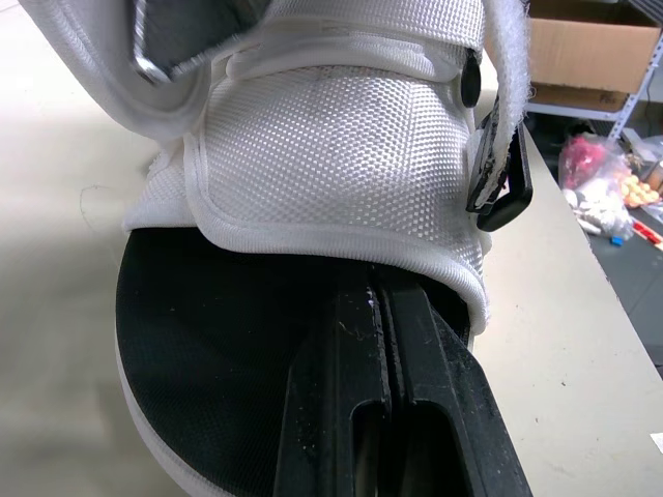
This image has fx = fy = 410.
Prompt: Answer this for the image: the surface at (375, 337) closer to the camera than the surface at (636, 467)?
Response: Yep.

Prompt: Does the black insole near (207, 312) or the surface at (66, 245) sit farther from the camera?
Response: surface at (66, 245)

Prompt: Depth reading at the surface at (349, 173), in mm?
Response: 82

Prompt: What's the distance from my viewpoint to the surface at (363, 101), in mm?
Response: 93

